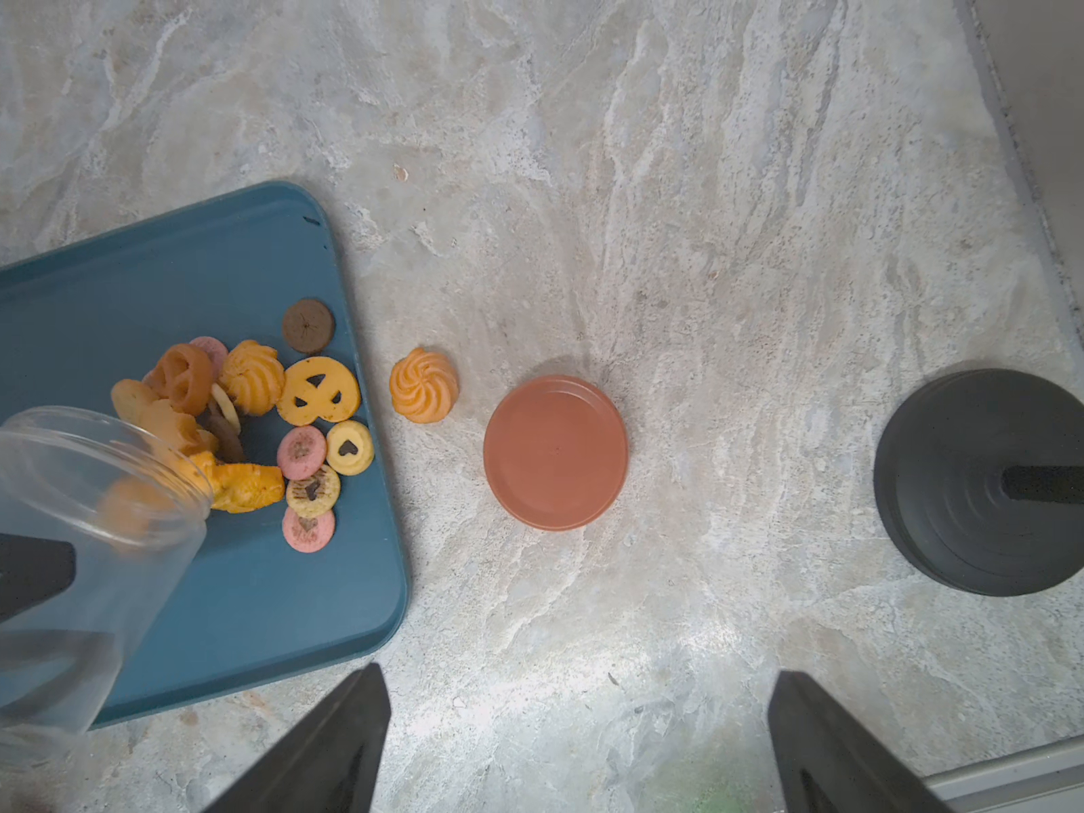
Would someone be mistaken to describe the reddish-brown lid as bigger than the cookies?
no
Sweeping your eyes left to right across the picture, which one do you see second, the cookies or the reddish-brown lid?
the reddish-brown lid
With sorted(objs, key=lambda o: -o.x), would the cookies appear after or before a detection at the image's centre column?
after
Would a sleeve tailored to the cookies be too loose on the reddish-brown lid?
no
